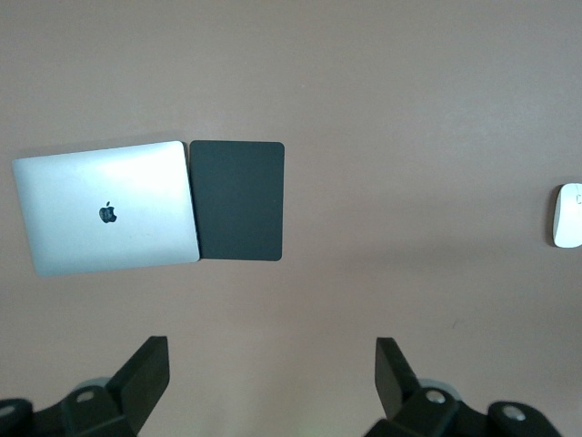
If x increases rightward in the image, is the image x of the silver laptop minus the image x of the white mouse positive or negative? Negative.
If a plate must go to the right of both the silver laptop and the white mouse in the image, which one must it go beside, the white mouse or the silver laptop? The white mouse.
